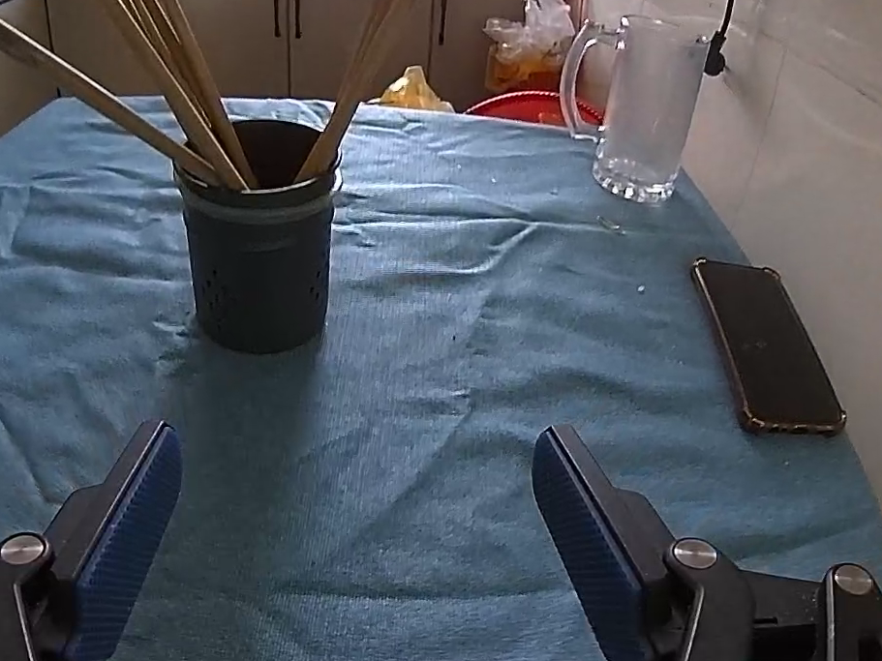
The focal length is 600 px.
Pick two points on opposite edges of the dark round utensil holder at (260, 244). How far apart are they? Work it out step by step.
Actual span ≈ 12.3 cm
Edges: (256, 120), (256, 352)
Span in the image = 352 − 120 = 232 px
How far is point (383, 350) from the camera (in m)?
0.317
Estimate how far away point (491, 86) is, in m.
1.268
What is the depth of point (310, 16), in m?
1.416
